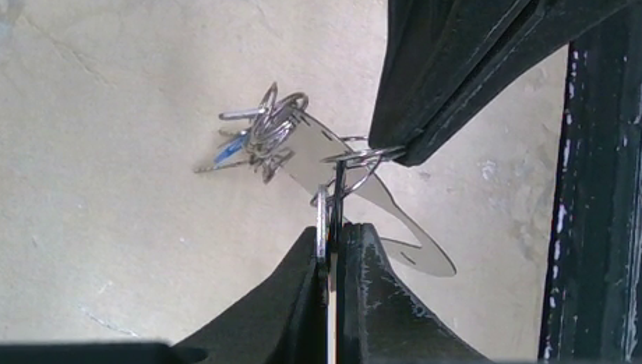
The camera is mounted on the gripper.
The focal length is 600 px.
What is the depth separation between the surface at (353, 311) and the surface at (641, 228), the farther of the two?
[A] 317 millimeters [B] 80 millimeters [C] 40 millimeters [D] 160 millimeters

[A]

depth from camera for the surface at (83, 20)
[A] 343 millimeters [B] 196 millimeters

[A]

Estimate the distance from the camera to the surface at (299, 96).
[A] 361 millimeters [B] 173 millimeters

[A]

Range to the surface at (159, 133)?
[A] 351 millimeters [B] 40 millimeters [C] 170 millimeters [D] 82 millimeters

[A]

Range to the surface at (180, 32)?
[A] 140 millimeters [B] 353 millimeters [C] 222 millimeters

[B]

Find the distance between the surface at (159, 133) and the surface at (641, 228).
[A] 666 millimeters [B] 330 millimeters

[B]

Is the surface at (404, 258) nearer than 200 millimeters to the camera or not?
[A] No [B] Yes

[A]

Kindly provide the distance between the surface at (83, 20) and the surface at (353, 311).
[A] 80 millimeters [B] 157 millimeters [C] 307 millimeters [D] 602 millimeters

[C]

